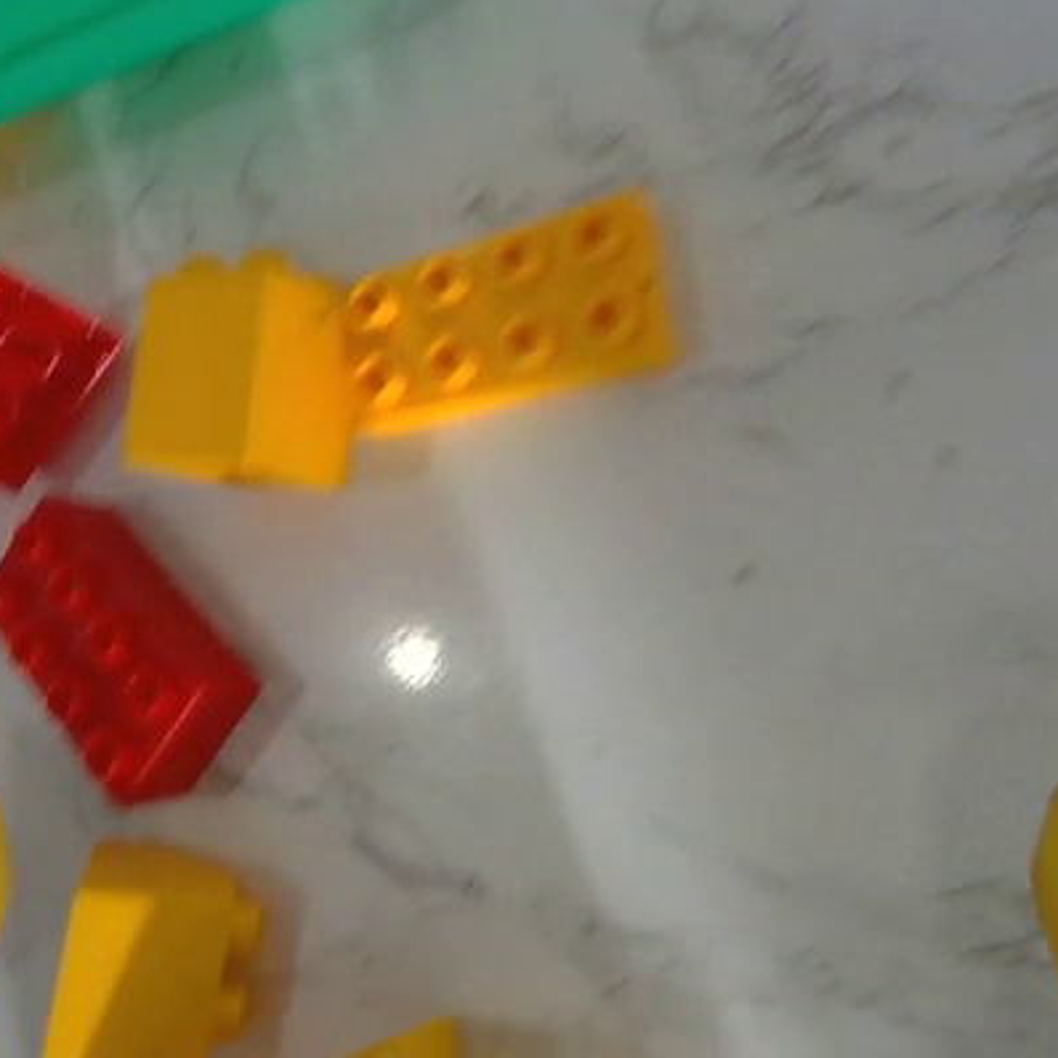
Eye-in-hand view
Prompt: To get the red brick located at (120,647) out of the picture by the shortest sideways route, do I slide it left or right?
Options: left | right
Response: left

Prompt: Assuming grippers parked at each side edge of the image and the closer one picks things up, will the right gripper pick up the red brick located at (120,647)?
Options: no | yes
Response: no

